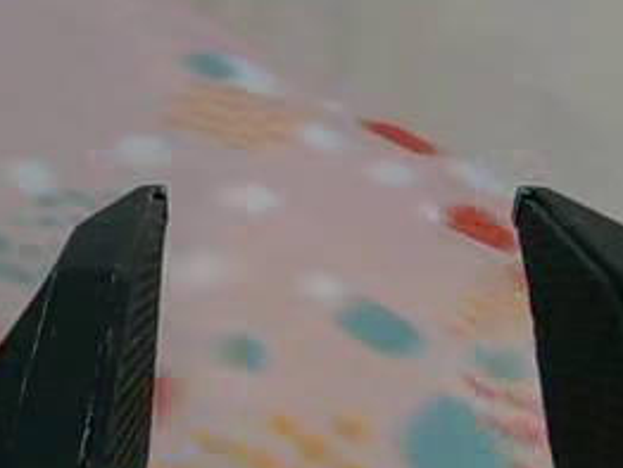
> What's the distance to the spot at pixel (101,229) from the camera position? In centimeters, please.
10.1
> If I'm looking through this camera, how far away is the spot at pixel (619,272)? In centimeters, please.
9.1
> Camera-to-spot at pixel (238,224) range? In centimeters, please.
37.2
> The spot at pixel (469,340) and the spot at pixel (170,70): how much farther off is the second one? In centimeters, please.
12.3
> Is the spot at pixel (143,79) further away from the camera than the spot at pixel (398,283)? Write 1 for yes and 0 for no.
1
> distance from the spot at pixel (469,340) to the spot at pixel (143,79)? In centimeters, please.
20.6
> In three-dimensional space, how far apart are the spot at pixel (170,70) and the spot at pixel (238,224)? In centimeters, please.
11.6
